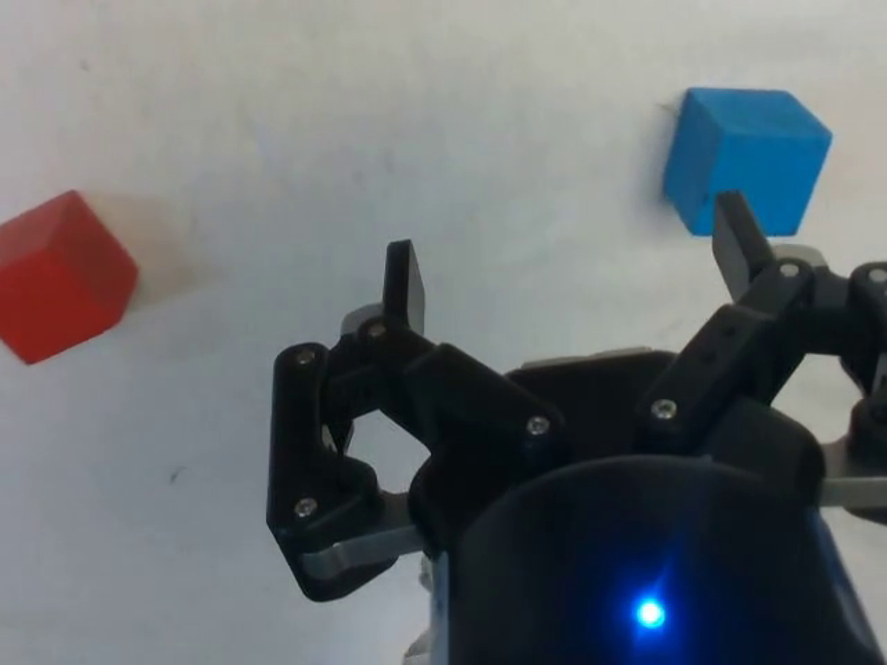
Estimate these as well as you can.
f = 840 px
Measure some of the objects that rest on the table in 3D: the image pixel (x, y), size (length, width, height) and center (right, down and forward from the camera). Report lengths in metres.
1. blue cube: [767, 146]; [0.049, 0.049, 0.049]; [0.132, -0.079, 0.382] m

